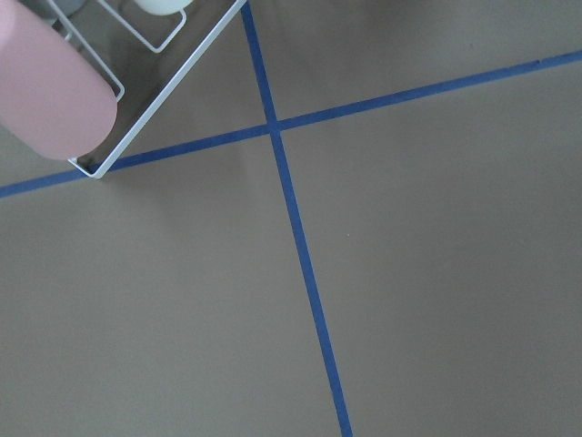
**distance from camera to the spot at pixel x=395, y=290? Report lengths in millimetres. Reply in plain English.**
It's about 397 millimetres away.

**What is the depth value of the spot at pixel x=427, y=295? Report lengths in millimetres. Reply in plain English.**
397 millimetres.

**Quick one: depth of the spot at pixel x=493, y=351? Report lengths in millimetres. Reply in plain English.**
It's about 396 millimetres away.

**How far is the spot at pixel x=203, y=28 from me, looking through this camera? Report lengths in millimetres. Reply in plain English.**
Roughly 400 millimetres from the viewpoint.

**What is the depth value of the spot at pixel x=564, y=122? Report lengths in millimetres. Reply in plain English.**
About 407 millimetres.

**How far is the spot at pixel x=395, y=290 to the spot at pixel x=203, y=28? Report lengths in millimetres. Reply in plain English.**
Best guess: 306 millimetres.

